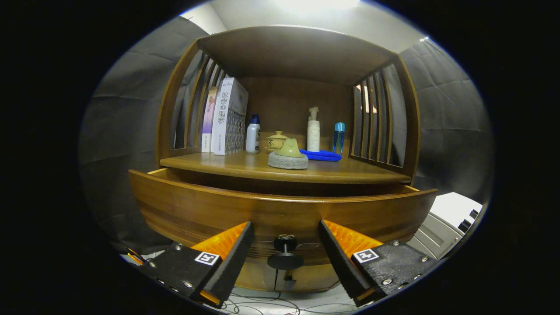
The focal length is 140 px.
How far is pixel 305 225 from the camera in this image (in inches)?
5.70

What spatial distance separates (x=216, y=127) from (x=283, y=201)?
29.8cm

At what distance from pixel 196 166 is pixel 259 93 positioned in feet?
1.479

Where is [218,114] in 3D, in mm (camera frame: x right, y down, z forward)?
(-170, -145, 325)

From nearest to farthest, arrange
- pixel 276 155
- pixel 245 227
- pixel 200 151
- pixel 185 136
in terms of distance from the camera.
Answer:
1. pixel 245 227
2. pixel 276 155
3. pixel 185 136
4. pixel 200 151

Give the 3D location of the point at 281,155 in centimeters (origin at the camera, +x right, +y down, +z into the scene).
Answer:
(-0.4, -1.7, 25.5)

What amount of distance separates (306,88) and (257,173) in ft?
1.617

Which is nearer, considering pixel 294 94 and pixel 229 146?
pixel 229 146

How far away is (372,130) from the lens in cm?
39.0

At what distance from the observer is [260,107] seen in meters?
0.526

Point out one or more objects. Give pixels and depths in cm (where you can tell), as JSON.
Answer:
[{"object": "dark round knob", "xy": [285, 260]}, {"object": "countertop", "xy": [245, 166], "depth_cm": 24.8}, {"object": "wooden drawer", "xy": [280, 210], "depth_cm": 14.1}]

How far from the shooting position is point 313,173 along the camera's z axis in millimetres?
231

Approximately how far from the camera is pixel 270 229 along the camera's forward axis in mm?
146

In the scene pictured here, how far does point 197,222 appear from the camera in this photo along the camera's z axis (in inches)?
5.71

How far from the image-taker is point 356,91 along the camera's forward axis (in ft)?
1.560

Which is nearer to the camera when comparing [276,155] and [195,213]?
[195,213]

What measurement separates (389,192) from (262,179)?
252mm

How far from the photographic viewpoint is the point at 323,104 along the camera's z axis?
0.525 metres
